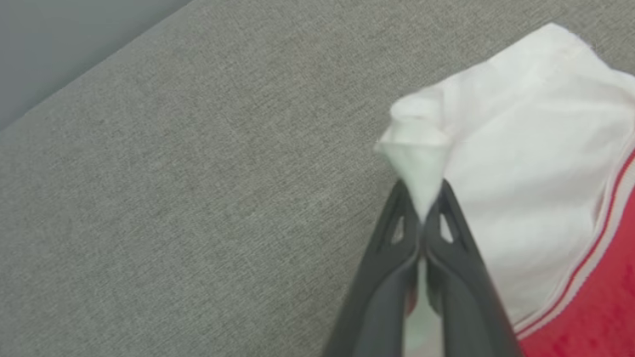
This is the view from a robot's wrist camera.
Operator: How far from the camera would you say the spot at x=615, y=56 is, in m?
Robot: 0.177 m
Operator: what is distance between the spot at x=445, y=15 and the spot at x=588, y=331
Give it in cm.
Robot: 16.7 cm
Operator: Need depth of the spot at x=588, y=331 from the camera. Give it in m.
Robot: 0.156 m
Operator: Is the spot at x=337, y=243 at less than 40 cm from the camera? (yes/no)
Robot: Yes
